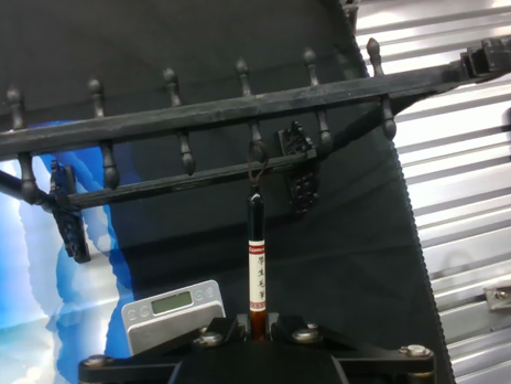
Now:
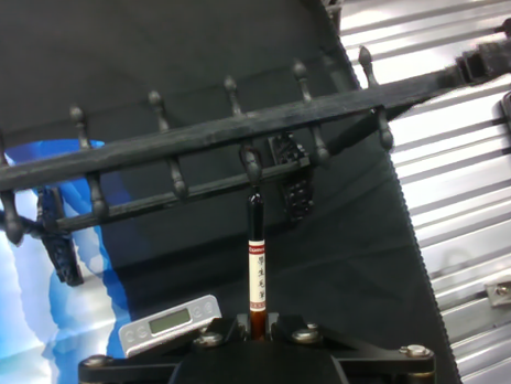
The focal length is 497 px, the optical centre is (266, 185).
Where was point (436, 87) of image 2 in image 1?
[440, 81]
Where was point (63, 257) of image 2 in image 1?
[72, 233]
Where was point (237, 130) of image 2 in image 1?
[245, 110]
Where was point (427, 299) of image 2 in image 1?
[427, 299]
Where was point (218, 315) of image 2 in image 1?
[219, 300]
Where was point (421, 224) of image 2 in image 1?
[424, 225]
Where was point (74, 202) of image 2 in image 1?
[85, 182]
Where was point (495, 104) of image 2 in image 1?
[505, 110]
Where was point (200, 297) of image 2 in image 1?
[203, 281]
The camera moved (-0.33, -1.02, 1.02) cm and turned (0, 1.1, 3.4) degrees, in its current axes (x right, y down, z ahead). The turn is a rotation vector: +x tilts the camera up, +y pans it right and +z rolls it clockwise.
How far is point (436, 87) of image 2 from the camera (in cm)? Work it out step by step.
Match in image 1: (440, 81)
Lens distortion: small
Corrected for the turn = (440, 81) rotated by (0, -1.1, -3.4) degrees = (423, 72)
Shift in y = 72 - 87 = -15 px
Pixels from centre = 72 - 185 = -113 px
Depth = (focal length × move down - pixels from centre × move ahead) / shift = (497 × (-1.02) - (-113) × 1.02) / (-15) = (-506.94 - (-115.26)) / (-15) = -391.68 / (-15) = 26.1 cm
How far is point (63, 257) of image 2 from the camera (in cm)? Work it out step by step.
Match in image 1: (72, 233)
Lens distortion: small
Corrected for the turn = (72, 233) rotated by (0, -1.1, -3.4) degrees = (64, 245)
Shift in y = 245 - 257 = -12 px
Pixels from centre = 245 - 185 = 60 px
Depth = (focal length × move down - pixels from centre × move ahead) / shift = (497 × (-1.02) - 60 × 1.02) / (-12) = (-506.94 - 61.2) / (-12) = -568.14 / (-12) = 47.3 cm
